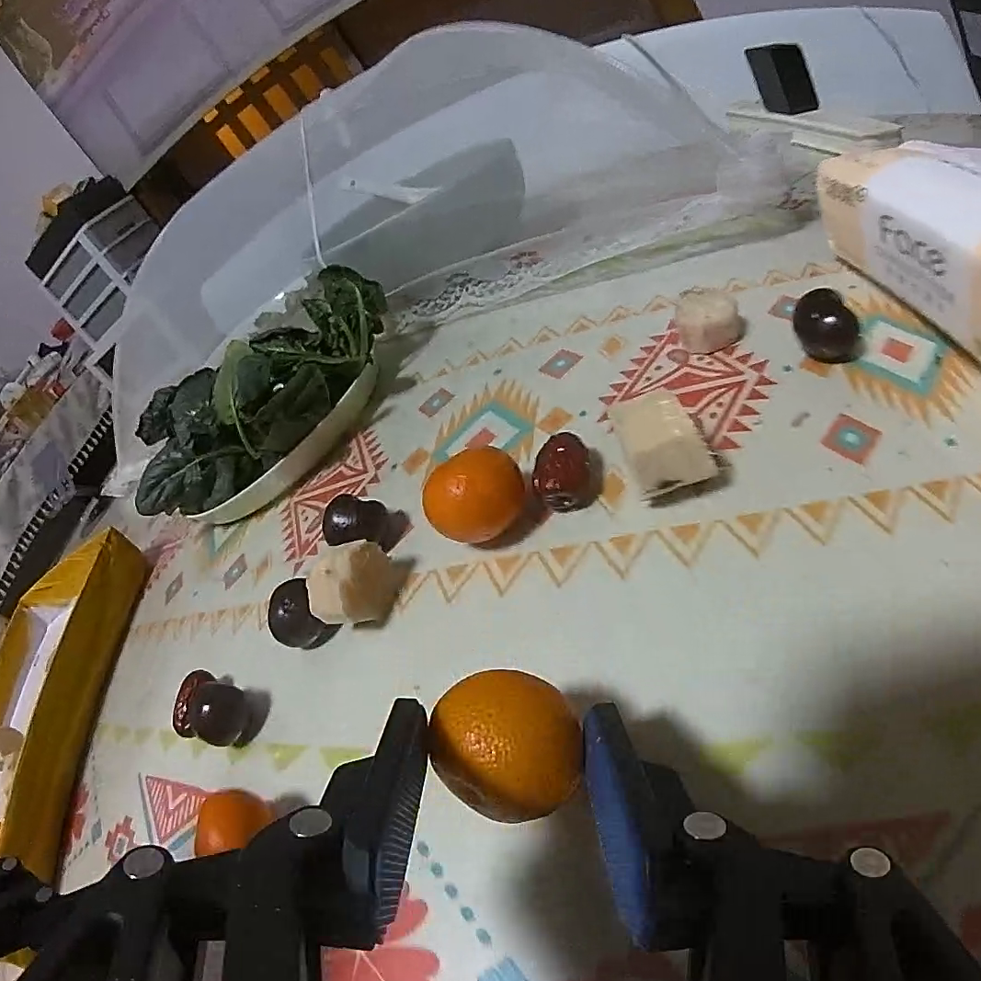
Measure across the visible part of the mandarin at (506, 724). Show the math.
Real size ≈ 3.4 cm
Edges: (506, 669), (506, 823)
Apparent size = 823 - 669 = 154 px
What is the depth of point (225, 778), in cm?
20.1
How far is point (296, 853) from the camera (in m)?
0.070
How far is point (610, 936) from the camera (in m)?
0.112
